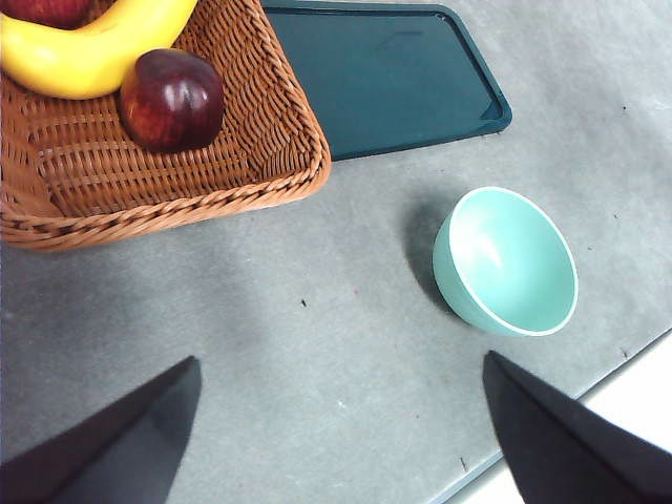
Q1. For a straight-on approach to the basket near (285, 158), what lateral and vertical repositioning does the gripper need first? [mm] A rough figure will do. Tell me briefly.
A1. Approximately 41 millimetres left and 17 millimetres up.

Q2. Could you work out how far sideways the hand must move to line up with the plum? [mm] A rough figure will do. Tell me briefly.
A2. Estimate: 101 millimetres left.

Q3. How far away along the pointing direction is the basket from the gripper fingertips? [mm] A rough figure will do. Tell me briefly.
A3. 223 millimetres or so.

Q4. Looking down the gripper's axis, how far ahead of the tips is the plum? [mm] A rough figure will do. Tell me briefly.
A4. Around 184 millimetres to go.

